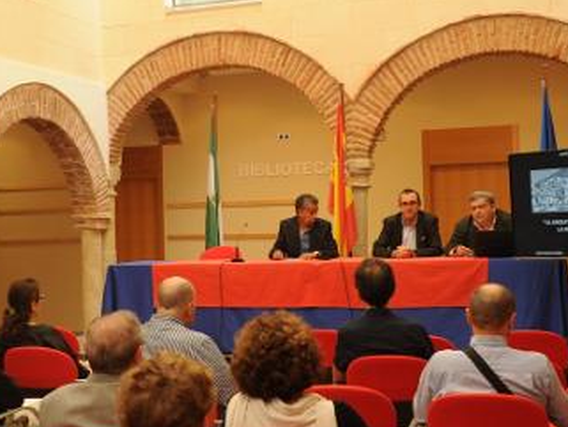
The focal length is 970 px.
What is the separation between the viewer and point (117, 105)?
35.8ft

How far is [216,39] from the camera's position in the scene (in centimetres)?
1061

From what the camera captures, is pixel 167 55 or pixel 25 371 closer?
pixel 25 371

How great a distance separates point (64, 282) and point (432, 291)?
702 cm

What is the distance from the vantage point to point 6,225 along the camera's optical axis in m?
13.1

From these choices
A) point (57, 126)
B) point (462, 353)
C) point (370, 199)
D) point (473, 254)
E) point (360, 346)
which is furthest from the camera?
point (370, 199)

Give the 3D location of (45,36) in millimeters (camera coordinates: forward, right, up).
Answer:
(9933, -2486, 1844)

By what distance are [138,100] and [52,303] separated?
351 cm

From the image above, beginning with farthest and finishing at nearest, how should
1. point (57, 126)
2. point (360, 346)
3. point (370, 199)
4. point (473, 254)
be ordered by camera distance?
point (370, 199) > point (57, 126) > point (473, 254) > point (360, 346)

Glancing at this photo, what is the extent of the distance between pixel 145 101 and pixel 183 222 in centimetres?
254

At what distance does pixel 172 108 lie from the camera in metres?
13.0

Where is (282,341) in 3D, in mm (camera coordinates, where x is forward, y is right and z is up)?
(2866, -6, -377)

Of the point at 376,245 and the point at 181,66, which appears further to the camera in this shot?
the point at 181,66

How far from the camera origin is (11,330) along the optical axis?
5425 millimetres

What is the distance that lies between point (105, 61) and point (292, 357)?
8633 mm

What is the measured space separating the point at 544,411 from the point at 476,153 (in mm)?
8769

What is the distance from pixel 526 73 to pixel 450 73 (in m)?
0.89

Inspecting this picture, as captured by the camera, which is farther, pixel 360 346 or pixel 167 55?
pixel 167 55

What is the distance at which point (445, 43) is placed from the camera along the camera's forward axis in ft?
32.4

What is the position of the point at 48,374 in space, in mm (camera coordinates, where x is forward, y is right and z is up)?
(5138, -1268, -868)

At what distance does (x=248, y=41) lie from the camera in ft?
34.6

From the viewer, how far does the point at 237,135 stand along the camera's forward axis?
12820 millimetres

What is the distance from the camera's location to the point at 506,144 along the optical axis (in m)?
11.7
